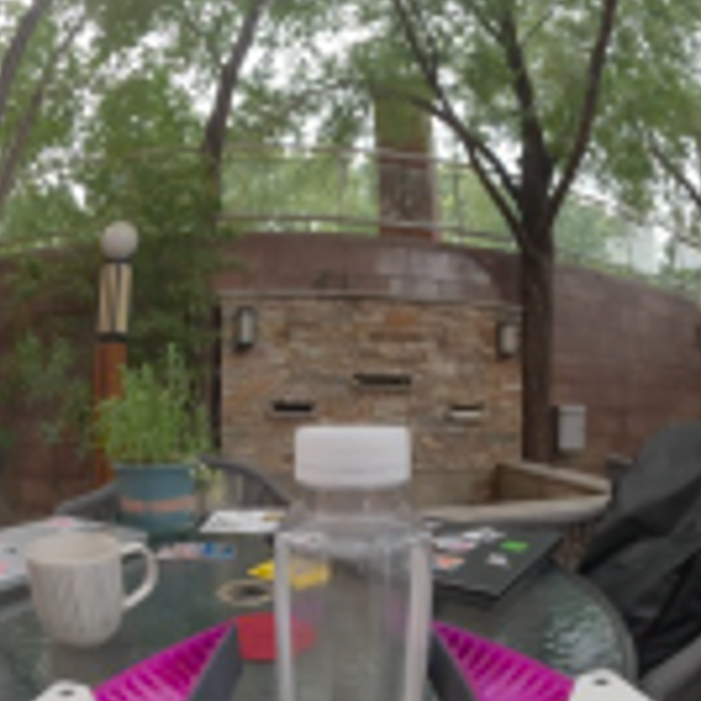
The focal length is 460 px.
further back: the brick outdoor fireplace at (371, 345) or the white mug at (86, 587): brick outdoor fireplace
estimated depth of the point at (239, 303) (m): 3.23
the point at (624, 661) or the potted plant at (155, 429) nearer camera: point at (624, 661)
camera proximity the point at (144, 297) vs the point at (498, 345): point at (144, 297)
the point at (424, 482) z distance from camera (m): 3.35
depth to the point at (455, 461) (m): 3.43
